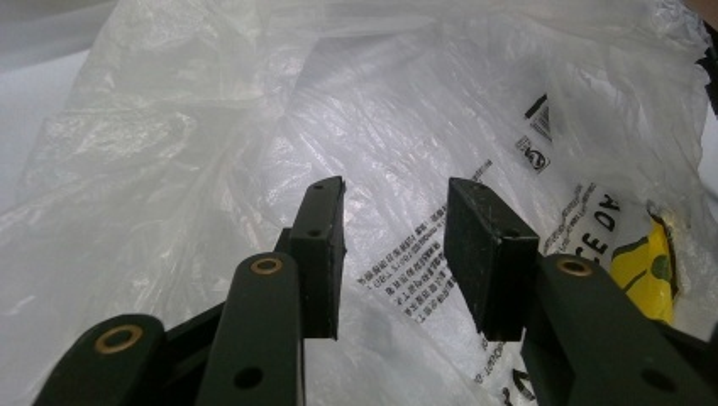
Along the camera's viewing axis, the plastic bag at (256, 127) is 151 mm out.
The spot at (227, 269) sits 125 mm from the camera.
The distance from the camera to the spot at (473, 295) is 87 mm.
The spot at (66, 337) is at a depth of 104 mm.
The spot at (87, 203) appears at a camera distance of 118 mm.
